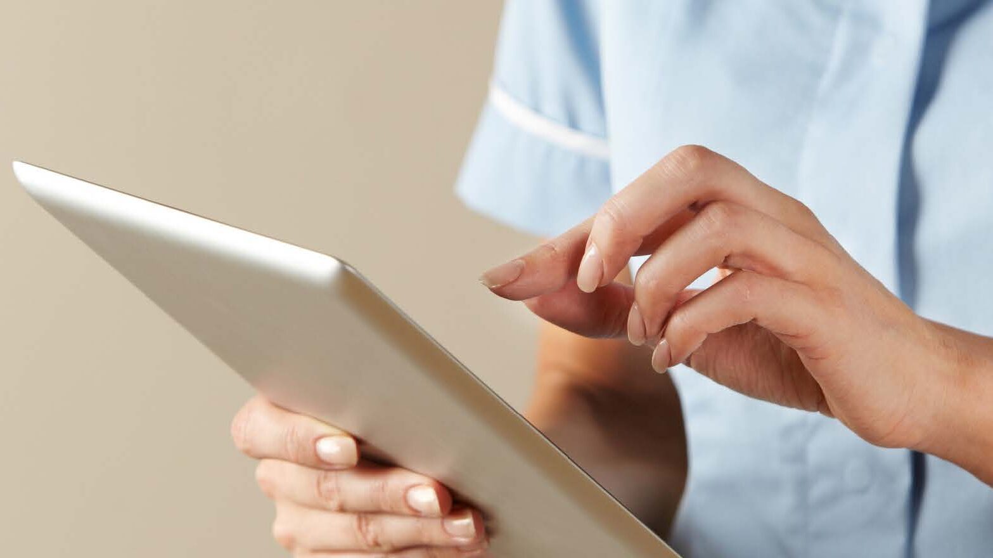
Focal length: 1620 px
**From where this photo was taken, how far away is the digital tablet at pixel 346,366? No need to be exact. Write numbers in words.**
Forty-four centimetres

